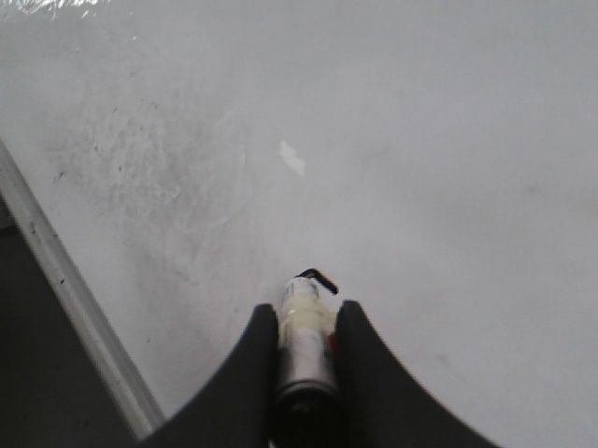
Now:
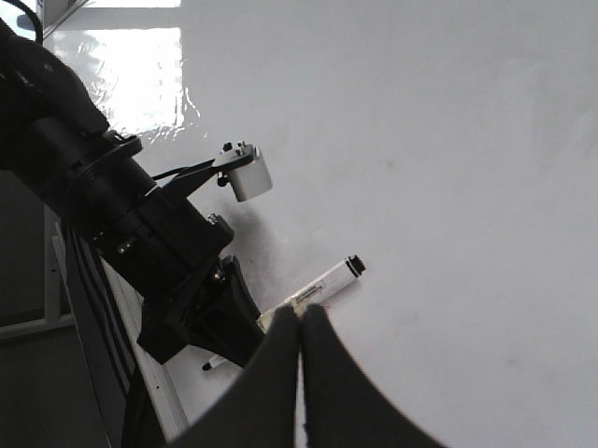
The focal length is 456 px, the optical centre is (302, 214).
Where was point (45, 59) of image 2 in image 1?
moved
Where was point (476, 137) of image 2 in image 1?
out of view
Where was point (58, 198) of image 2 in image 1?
moved
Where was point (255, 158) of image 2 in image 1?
moved
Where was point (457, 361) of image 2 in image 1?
[451, 201]
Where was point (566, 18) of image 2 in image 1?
out of view
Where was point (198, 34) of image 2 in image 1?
out of view
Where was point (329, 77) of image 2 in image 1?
out of view
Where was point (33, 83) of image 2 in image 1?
moved
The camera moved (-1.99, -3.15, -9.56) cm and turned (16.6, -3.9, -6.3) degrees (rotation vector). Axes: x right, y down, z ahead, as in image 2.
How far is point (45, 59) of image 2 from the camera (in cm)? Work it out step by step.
Same point in image 1: it moved, so can't triangulate
Estimated depth ≈ 25.5 cm
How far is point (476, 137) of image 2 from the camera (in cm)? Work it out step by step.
Same point in image 1: out of view, so can't triangulate
Estimated depth ≈ 33.7 cm
